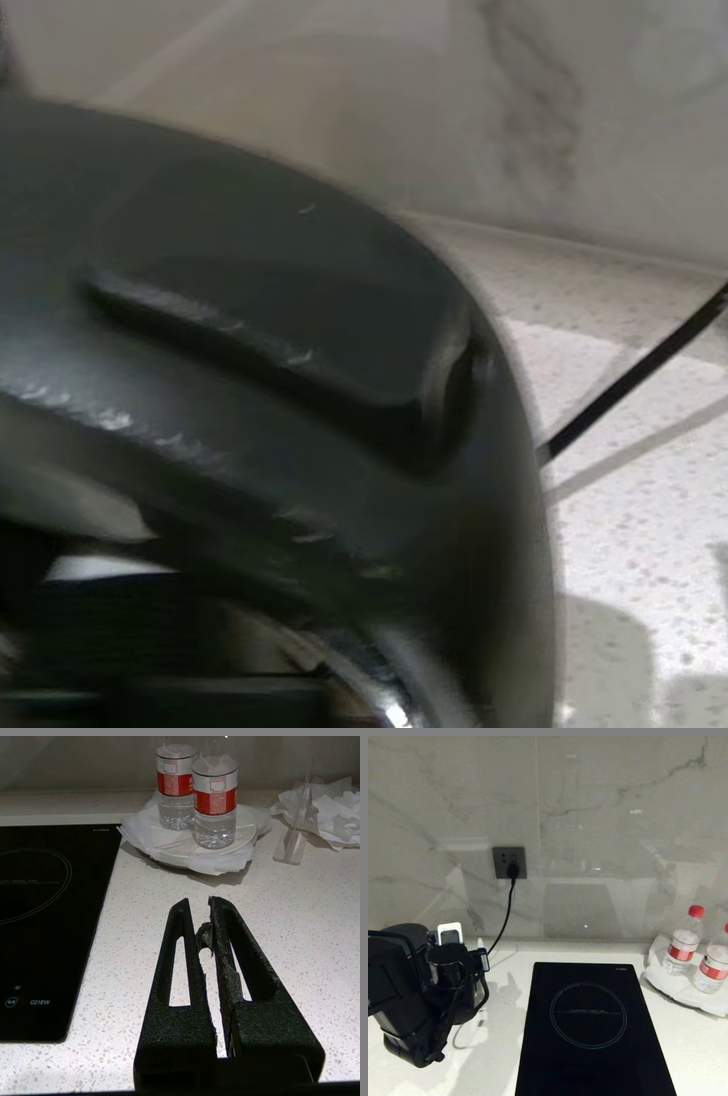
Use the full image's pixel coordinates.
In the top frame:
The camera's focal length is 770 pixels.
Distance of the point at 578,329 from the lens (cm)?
Somewhere near 39.6 centimeters.
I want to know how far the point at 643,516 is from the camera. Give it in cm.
It's about 32.1 centimeters away.
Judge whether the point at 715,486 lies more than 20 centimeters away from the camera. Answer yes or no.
Yes
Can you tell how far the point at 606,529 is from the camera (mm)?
Roughly 318 millimeters.
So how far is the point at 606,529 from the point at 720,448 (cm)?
My estimate is 7.4 centimeters.
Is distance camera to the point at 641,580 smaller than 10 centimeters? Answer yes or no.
No
